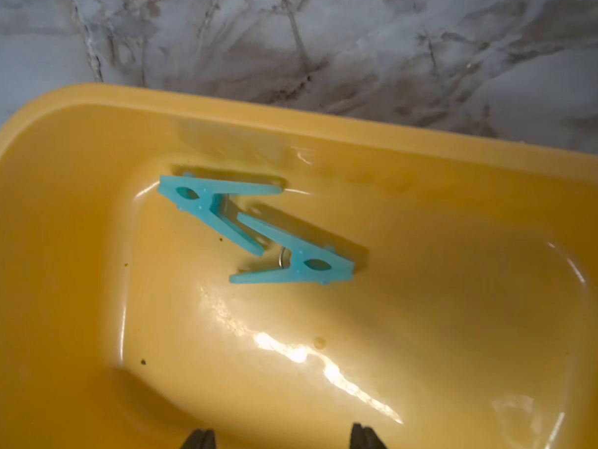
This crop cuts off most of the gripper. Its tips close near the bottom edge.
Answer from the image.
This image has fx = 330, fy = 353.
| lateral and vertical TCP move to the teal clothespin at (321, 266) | right 2 centimetres; up 2 centimetres |
